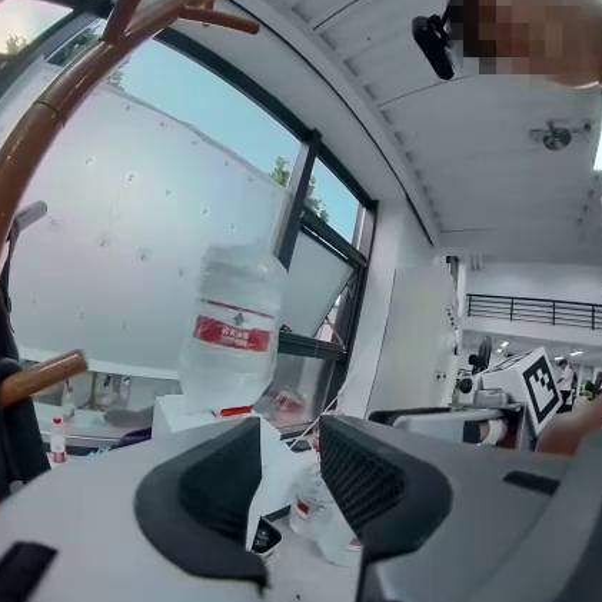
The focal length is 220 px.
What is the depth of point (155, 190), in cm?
80.8
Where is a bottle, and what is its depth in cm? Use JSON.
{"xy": [226, 363], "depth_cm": 50.1}
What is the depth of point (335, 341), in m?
1.797
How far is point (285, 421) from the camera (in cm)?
166.4
